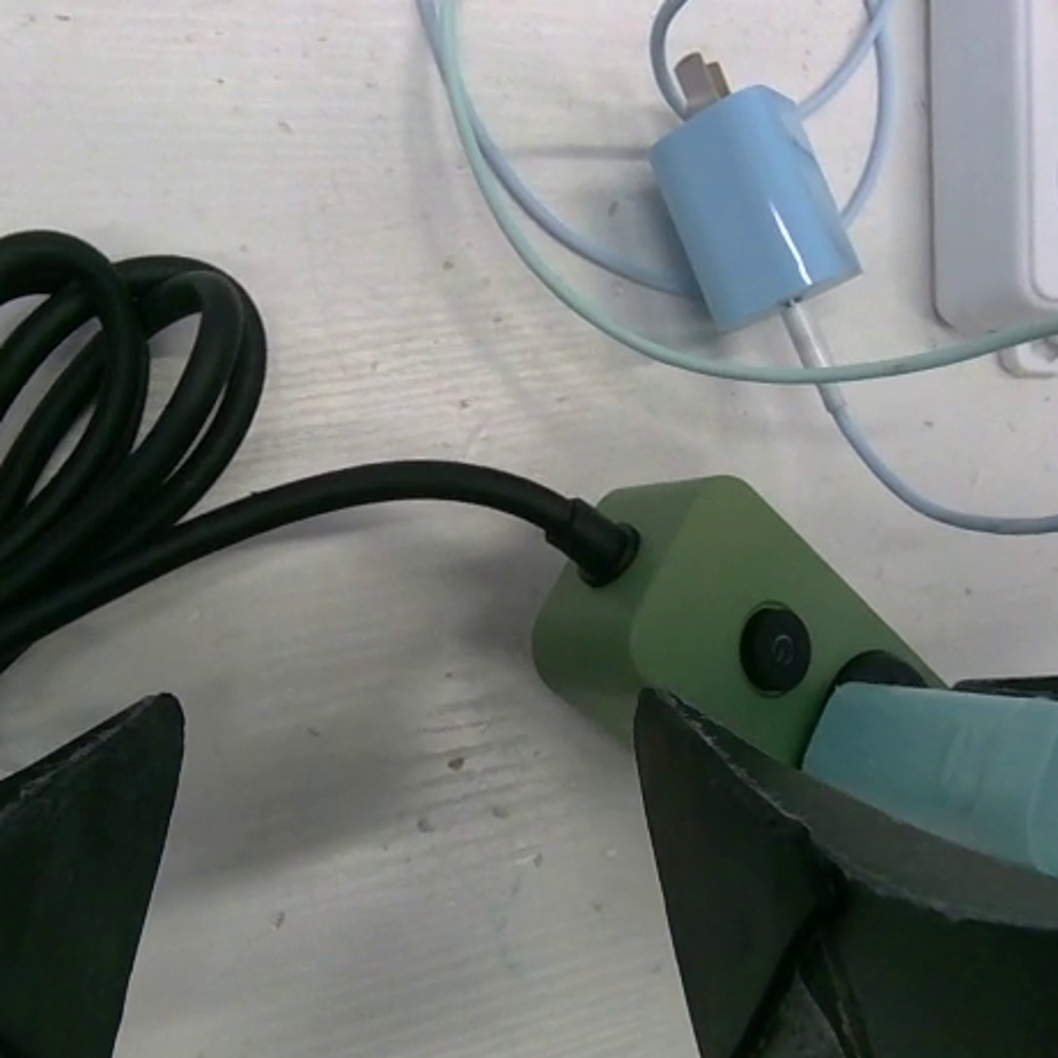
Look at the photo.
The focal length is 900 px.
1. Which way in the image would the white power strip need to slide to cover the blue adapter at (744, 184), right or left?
left
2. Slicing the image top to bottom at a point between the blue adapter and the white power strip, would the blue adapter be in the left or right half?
left
